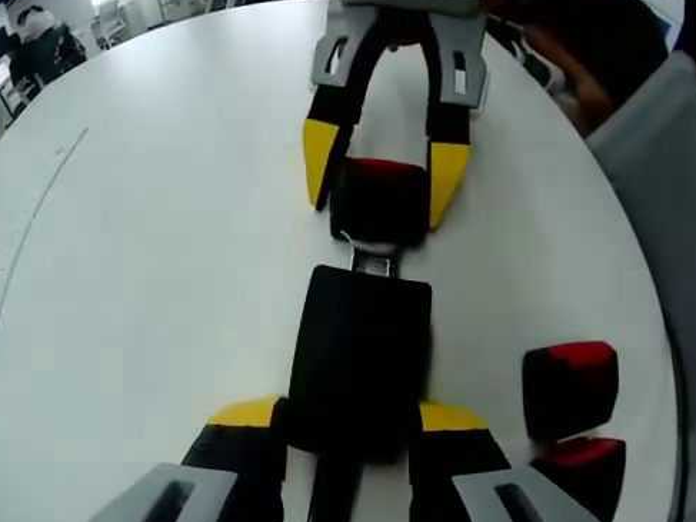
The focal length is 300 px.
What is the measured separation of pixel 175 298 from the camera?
14.5cm

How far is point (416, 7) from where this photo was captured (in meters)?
0.122

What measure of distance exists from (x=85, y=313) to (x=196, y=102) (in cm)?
21.2

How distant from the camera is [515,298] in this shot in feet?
0.488

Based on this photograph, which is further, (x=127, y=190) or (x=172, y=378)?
(x=127, y=190)

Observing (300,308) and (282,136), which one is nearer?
(300,308)

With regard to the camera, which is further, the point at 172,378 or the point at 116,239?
the point at 116,239

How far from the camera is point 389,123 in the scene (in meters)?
0.214

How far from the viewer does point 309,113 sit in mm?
152

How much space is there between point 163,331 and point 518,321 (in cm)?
19.0

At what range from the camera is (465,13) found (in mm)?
116

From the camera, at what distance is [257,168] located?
0.189 metres

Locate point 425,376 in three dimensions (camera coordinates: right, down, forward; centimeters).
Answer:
(3.6, 5.4, 13.0)

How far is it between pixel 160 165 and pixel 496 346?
0.257 m

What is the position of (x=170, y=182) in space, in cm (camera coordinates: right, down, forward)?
(-12.7, -5.6, 18.5)

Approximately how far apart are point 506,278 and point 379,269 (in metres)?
0.074

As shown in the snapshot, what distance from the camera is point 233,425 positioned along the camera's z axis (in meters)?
0.083

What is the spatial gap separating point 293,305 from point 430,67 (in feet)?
0.504

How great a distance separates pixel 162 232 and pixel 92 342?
0.279 feet

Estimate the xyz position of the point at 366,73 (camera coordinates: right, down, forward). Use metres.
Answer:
(0.012, -0.111, 0.155)

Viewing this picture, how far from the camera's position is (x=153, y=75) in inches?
11.18

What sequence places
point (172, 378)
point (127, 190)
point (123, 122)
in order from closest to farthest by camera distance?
point (172, 378), point (127, 190), point (123, 122)

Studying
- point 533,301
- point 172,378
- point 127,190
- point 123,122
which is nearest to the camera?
point 172,378
